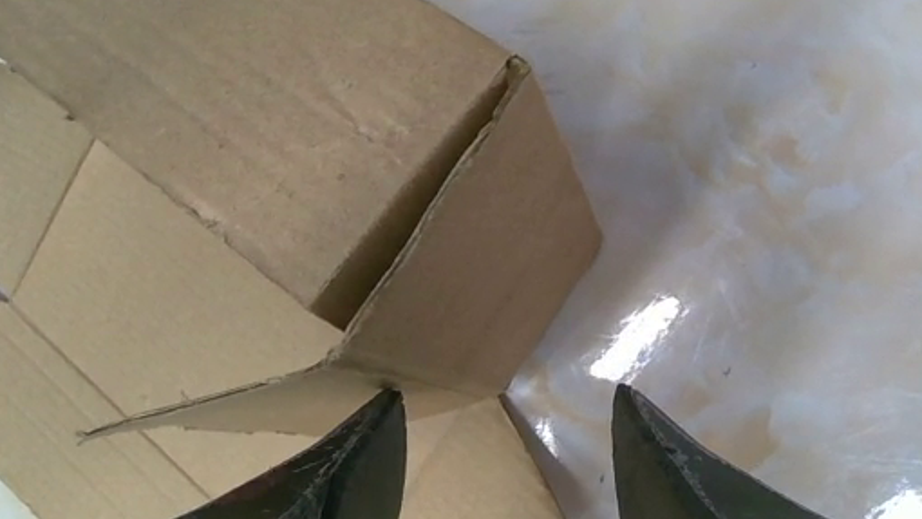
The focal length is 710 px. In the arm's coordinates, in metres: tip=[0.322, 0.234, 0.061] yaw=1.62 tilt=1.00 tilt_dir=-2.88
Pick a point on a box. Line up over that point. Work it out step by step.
Box: pixel (264, 196)
Spot straight below the gripper: (565, 400)
Error right in the picture ≈ -0.022 m
Error up in the picture ≈ 0.034 m
Picture right, in the arm's axes = (cos(yaw), sin(yaw)) = (cos(1.62), sin(1.62)) = (-0.049, 0.999)
Picture up, in the arm's axes = (-sin(yaw), cos(yaw)) = (-0.999, -0.049)
Move = error right * picture right + error up * picture up = -0.022 * (-0.049, 0.999) + 0.034 * (-0.999, -0.049) = (-0.033, -0.024) m
Target = tip + move = (0.322, 0.234) + (-0.033, -0.024) = (0.289, 0.210) m
Length of the move = sqrt((-0.033)^2 + (-0.024)^2) = 0.041 m
Lined up before the move (within 0.02 m)? 0.041 >= 0.02, so no
